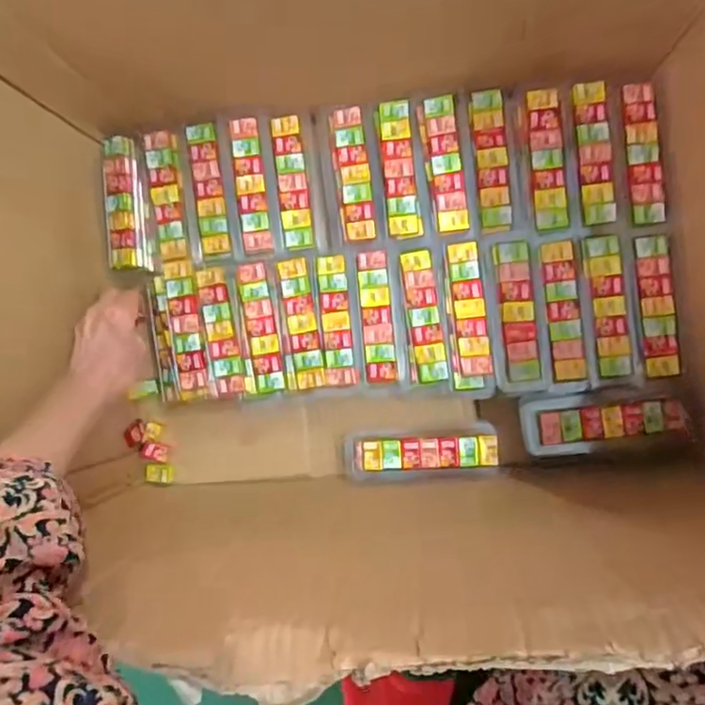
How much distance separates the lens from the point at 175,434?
0.582 metres

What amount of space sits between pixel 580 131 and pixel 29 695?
532 mm

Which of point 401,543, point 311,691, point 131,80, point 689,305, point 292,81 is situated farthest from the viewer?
point 292,81

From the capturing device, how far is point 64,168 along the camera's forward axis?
50.5 centimetres

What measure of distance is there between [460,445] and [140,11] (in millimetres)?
488

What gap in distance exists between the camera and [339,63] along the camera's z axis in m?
0.609

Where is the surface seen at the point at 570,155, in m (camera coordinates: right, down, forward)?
(0.188, -0.171, 0.495)

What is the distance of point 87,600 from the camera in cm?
32.1

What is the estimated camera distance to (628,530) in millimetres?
376

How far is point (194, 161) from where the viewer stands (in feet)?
1.765

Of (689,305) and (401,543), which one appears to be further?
(689,305)

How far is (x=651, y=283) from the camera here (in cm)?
48.8

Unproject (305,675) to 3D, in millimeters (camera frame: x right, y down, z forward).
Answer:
(-23, 157, 278)

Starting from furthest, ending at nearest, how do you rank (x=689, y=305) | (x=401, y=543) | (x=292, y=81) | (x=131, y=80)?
1. (x=292, y=81)
2. (x=131, y=80)
3. (x=689, y=305)
4. (x=401, y=543)

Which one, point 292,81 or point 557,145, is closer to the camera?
point 557,145

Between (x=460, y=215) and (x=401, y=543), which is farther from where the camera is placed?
(x=460, y=215)

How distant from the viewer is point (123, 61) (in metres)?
0.531

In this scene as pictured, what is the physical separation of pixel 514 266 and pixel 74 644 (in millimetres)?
417

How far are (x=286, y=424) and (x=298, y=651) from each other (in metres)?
0.306

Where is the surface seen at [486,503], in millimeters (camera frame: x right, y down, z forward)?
(109, 122, 463)

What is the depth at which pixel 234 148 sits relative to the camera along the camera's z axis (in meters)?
0.530

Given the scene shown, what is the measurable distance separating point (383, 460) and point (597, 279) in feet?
0.802

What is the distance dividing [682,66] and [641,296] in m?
0.187
